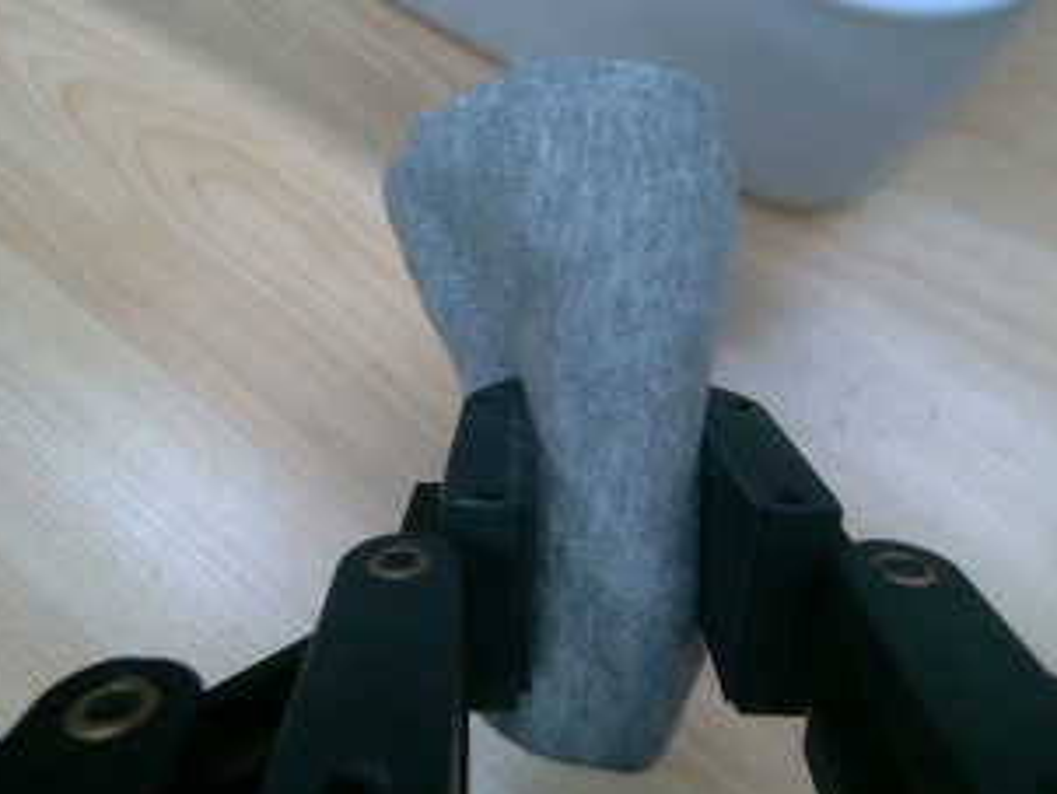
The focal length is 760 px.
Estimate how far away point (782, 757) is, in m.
0.168
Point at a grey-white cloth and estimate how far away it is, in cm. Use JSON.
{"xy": [558, 180], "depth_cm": 8.5}
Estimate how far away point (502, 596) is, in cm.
7.5
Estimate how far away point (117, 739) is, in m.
0.053
